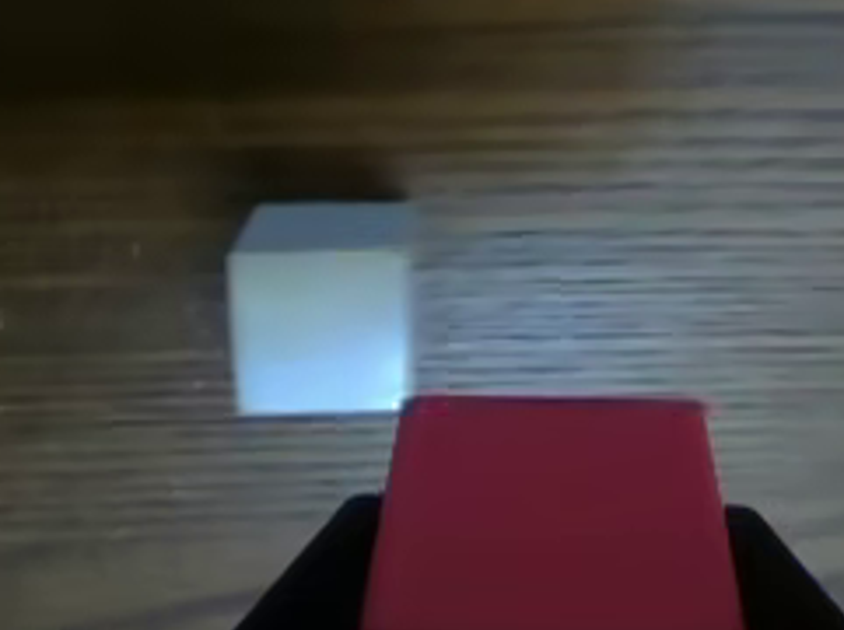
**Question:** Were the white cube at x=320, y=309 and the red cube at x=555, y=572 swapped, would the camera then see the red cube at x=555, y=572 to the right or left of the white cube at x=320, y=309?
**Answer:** left

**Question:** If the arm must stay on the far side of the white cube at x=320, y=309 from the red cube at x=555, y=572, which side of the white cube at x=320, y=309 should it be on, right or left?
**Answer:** left

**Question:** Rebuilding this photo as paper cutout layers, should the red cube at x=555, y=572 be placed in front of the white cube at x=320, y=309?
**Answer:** yes

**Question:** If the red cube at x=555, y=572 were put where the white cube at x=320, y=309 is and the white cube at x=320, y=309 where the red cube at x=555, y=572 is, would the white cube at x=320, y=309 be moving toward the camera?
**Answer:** yes

